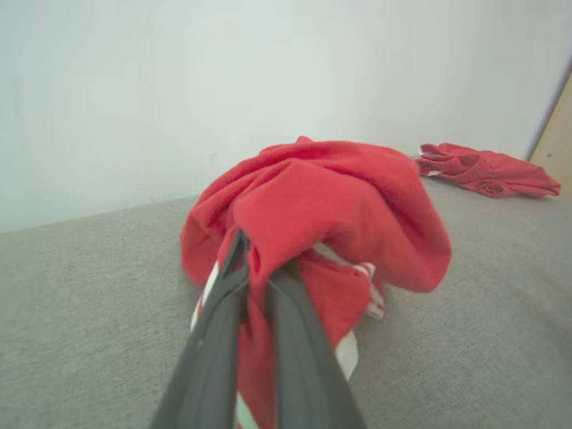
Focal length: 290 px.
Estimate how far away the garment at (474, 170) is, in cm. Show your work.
Real size ≈ 21.5 cm
Endpoints: (418, 159), (559, 188)
Apparent size = √((559 − 418)² + (188 − 159)²) = 144 px
Depth = focal length × real size ÷ apparent size = 290 × 21.5 ÷ 144 = 43.3 cm
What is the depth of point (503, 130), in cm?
91.3
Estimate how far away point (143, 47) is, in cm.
42.6
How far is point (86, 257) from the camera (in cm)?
26.8
